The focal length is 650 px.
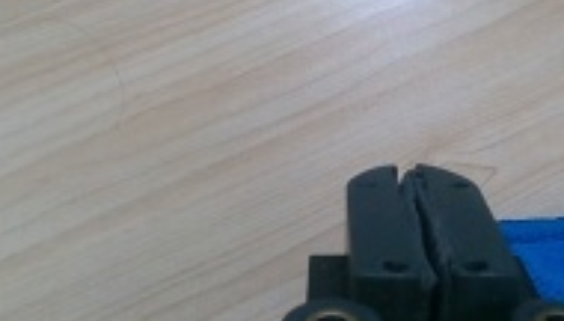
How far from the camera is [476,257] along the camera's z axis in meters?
0.083

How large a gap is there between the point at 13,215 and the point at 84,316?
0.161 ft

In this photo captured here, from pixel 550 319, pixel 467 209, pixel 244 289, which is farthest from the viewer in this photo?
pixel 244 289

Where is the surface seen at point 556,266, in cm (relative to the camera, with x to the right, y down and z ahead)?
(9.1, 3.5, 20.4)

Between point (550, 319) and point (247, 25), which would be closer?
point (550, 319)

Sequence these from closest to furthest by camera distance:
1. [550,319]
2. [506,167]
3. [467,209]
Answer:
[550,319]
[467,209]
[506,167]

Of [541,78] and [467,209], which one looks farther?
[541,78]

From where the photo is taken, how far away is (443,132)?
0.792ft

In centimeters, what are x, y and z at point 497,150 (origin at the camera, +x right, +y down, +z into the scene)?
(8.1, -0.4, 23.5)

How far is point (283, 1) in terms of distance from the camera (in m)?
0.289

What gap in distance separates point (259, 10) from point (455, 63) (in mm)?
88

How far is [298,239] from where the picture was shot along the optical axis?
21.8cm

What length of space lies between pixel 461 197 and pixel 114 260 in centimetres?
14.2

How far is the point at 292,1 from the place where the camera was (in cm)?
28.9

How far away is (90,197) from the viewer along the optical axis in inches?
9.15

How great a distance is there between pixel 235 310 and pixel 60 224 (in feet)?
0.228

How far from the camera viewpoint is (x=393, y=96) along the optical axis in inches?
9.96

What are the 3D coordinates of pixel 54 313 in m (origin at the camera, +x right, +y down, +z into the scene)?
(-0.071, 0.048, 0.207)

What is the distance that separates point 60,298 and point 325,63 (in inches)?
5.25

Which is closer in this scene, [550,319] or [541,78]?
[550,319]

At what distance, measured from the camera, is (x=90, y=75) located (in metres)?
0.268

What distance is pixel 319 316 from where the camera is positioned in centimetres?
7.5

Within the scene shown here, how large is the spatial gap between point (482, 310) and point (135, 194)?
0.172m
